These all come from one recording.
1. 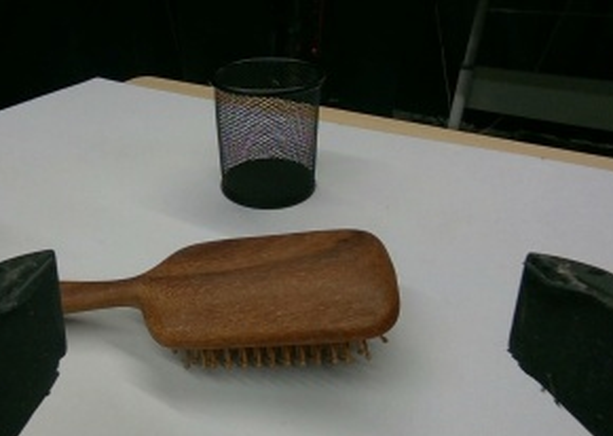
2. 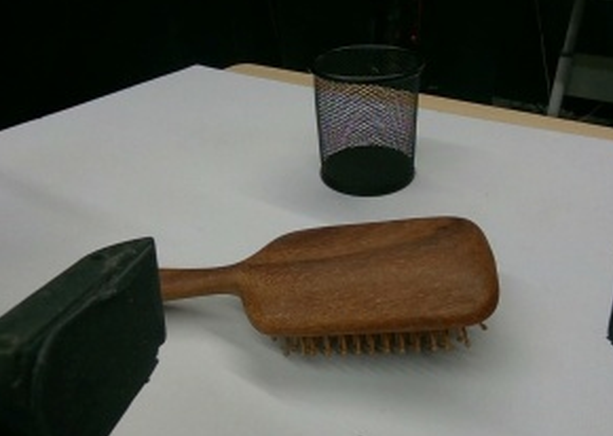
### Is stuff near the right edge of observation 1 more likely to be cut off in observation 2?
yes

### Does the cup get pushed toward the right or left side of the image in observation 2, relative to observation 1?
right

